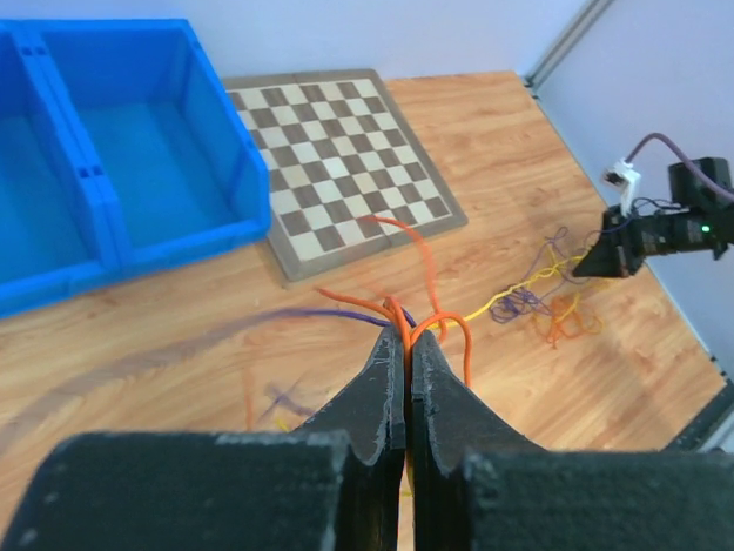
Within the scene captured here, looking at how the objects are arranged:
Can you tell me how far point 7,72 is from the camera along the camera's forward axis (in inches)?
20.18

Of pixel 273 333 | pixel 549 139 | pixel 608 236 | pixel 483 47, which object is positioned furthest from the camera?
pixel 549 139

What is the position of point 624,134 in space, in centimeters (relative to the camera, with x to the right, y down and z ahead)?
(49.2, -27.0, 92.8)

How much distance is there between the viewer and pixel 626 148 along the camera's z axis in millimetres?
930

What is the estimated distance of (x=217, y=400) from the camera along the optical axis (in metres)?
0.51

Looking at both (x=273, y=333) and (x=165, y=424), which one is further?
(x=273, y=333)

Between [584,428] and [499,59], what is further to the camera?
[499,59]

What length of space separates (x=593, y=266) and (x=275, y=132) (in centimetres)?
49.5

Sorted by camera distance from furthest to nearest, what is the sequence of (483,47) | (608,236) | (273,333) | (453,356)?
1. (483,47)
2. (608,236)
3. (453,356)
4. (273,333)

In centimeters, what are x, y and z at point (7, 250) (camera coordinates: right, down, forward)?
(-33.4, -2.3, 50.2)

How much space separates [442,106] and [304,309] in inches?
18.30

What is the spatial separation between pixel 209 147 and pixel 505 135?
1.728 feet

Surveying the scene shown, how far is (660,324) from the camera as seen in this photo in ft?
2.68

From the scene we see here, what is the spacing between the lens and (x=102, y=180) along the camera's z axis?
44.9cm

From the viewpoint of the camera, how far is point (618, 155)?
0.95 m

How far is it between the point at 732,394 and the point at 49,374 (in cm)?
97.8

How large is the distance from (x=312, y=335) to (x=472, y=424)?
508 mm

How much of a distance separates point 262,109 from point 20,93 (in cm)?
25.2

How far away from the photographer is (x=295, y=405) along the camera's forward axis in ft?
1.76

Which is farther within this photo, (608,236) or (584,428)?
(608,236)

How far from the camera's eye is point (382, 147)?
722 mm

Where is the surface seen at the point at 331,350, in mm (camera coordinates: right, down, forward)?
(-38, 85, 579)

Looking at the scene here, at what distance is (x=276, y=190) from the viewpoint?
0.62m
